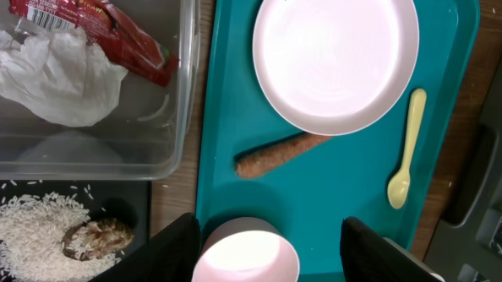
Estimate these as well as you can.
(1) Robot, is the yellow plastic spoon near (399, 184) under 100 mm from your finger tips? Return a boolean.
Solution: false
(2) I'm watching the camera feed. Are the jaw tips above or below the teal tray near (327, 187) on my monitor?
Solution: below
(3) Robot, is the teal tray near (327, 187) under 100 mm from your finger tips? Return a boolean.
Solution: false
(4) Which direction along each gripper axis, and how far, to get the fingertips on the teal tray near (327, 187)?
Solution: 72 mm right; 148 mm down; 212 mm forward
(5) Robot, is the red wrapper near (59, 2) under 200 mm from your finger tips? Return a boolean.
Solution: false
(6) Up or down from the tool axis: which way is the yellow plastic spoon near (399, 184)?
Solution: down
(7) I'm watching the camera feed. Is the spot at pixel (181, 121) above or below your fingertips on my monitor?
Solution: above
